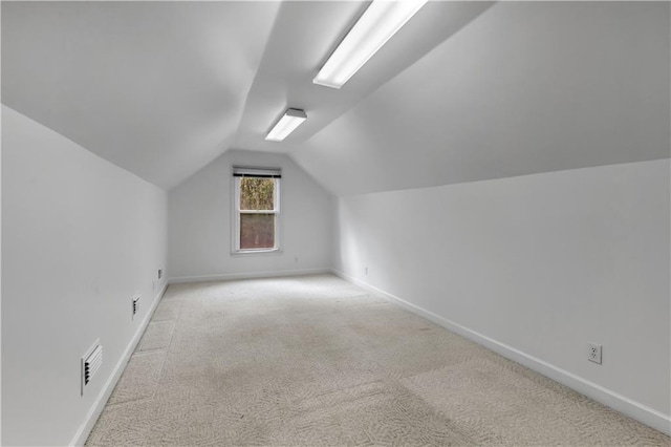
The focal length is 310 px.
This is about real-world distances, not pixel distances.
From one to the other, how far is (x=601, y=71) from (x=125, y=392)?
11.0ft

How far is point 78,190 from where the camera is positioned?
158 cm

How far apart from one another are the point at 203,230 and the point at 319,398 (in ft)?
13.6

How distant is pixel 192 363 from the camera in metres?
2.48

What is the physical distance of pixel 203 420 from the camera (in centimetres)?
180

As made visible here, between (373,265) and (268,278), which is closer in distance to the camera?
(373,265)

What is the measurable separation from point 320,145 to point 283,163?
1739 millimetres

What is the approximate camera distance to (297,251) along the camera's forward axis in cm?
600

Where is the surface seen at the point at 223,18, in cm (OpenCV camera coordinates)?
(-50, -92, 137)

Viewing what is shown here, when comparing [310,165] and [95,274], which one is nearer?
[95,274]

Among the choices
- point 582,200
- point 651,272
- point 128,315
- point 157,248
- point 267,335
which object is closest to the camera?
point 651,272

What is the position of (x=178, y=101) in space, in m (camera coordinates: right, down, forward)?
(-1.00, -0.78, 1.94)

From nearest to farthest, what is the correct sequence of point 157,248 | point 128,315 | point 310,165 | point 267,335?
point 128,315 < point 267,335 < point 157,248 < point 310,165

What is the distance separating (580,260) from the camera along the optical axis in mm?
2105

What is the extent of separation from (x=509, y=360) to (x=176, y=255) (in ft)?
16.2

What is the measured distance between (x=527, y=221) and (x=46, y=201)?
2991 millimetres

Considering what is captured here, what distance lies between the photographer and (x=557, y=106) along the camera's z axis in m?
1.81

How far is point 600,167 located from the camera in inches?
78.1

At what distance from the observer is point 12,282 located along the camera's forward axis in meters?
1.06

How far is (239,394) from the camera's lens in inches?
81.2

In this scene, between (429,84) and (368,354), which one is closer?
(429,84)

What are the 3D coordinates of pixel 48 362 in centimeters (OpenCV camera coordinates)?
(-119, 58, 127)

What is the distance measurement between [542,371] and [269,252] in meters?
4.54
